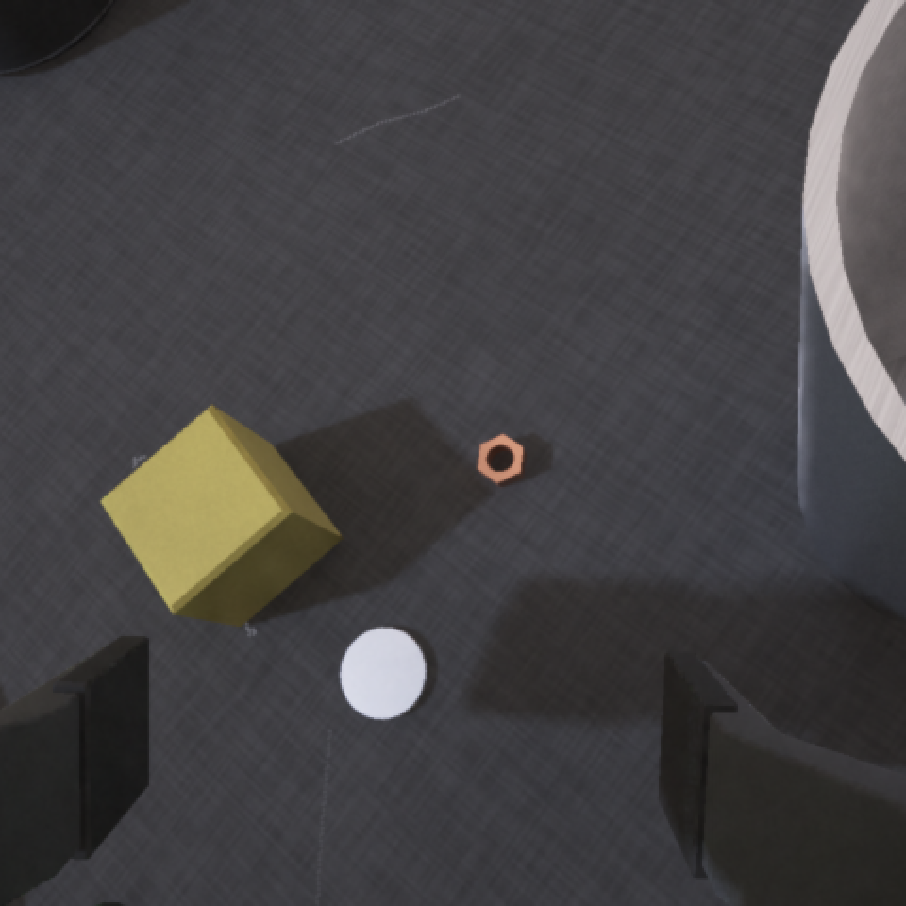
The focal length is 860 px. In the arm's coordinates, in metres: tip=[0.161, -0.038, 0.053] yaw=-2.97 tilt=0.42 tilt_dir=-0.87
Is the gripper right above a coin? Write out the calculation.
Coin: pixel (384, 672)
Spot straight below the gripper: (455, 716)
Offset right in the image ≈ -0.016 m
Offset up in the image ≈ 0.008 m
Image right, in the arm's axes = (cos(yaw), sin(yaw)) = (cos(-2.97), sin(-2.97)) = (-0.985, -0.171)
Image up, in the arm's axes = (-sin(yaw), cos(yaw)) = (0.171, -0.985)
Move = offset right · image right + offset up · image up = -0.016 · (-0.985, -0.171) + 0.008 · (0.171, -0.985) = (0.017, -0.005) m
Target = tip + move = (0.161, -0.038) + (0.017, -0.005) = (0.178, -0.043) m
Length of the move = √(0.017² + (-0.005)²) = 0.018 m
Lined up (within 0.02 m)? 0.018 < 0.02, so yes
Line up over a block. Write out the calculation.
Block: pixel (219, 521)
Spot straight below the gripper: (455, 716)
Offset right in the image ≈ -0.042 m
Offset up in the image ≈ 0.036 m
Image right, in the arm's axes = (cos(yaw), sin(yaw)) = (cos(-2.97), sin(-2.97)) = (-0.985, -0.171)
Image up, in the arm's axes = (-sin(yaw), cos(yaw)) = (0.171, -0.985)
Move = offset right · image right + offset up · image up = -0.042 · (-0.985, -0.171) + 0.036 · (0.171, -0.985) = (0.048, -0.028) m
Target = tip + move = (0.161, -0.038) + (0.048, -0.028) = (0.209, -0.066) m
Length of the move = √(0.048² + (-0.028)²) = 0.056 m
Lined up to begin with (within 0.02 m)? 0.056 ≥ 0.02, so no
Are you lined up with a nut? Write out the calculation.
Nut: pixel (495, 448)
Spot straight below the gripper: (455, 716)
Offset right in the image ≈ 0.008 m
Offset up in the image ≈ 0.057 m
Image right, in the arm's axes = (cos(yaw), sin(yaw)) = (cos(-2.97), sin(-2.97)) = (-0.985, -0.171)
Image up, in the arm's axes = (-sin(yaw), cos(yaw)) = (0.171, -0.985)
Move = offset right · image right + offset up · image up = 0.008 · (-0.985, -0.171) + 0.057 · (0.171, -0.985) = (0.002, -0.058) m
Target = tip + move = (0.161, -0.038) + (0.002, -0.058) = (0.163, -0.096) m
Length of the move = √(0.002² + (-0.058)²) = 0.058 m
Lined up (within 0.02 m)? 0.058 ≥ 0.02, so no
